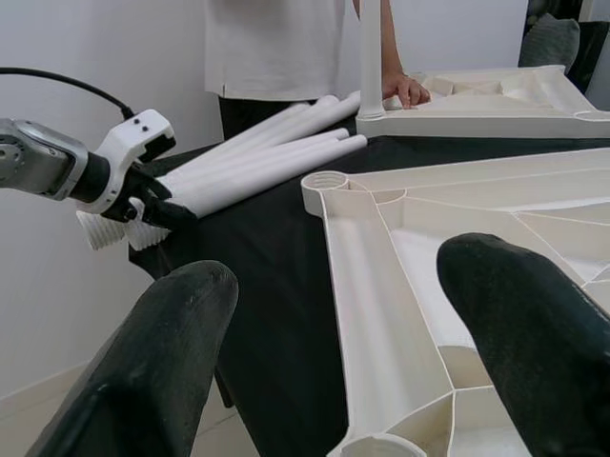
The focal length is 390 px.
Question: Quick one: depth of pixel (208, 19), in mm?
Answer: 802mm

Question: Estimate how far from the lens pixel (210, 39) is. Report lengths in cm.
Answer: 81.0cm

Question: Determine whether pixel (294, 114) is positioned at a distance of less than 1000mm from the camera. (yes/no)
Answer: yes

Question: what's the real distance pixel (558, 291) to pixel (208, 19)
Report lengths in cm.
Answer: 89.0cm

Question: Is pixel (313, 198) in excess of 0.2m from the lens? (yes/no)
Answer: yes

